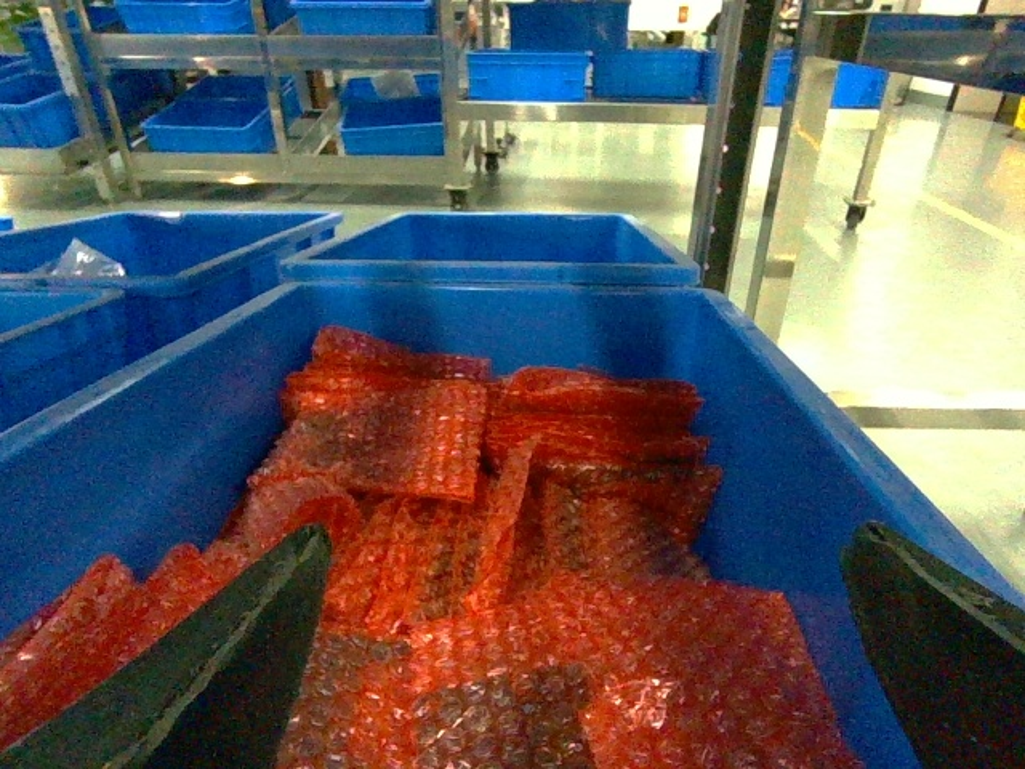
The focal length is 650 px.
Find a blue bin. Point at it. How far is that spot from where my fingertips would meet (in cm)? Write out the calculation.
Where the fingertips would meet: at (579, 544), depth ≈ 10.1 cm
Blue bin: at (593, 249), depth ≈ 95.7 cm
Forward = object depth − fingertip depth = 95.7 − 10.1 = 85.6 cm
Right of the fingertips ≈ 9.7 cm
Down from the fingertips ≈ -24.6 cm
Straight-line distance = √(forward² + right² + down²) = √(85.6² + 9.7² + (-24.6)²) = 89.6 cm
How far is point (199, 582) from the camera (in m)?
0.27
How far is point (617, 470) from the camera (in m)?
0.42
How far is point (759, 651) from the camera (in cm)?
24.8
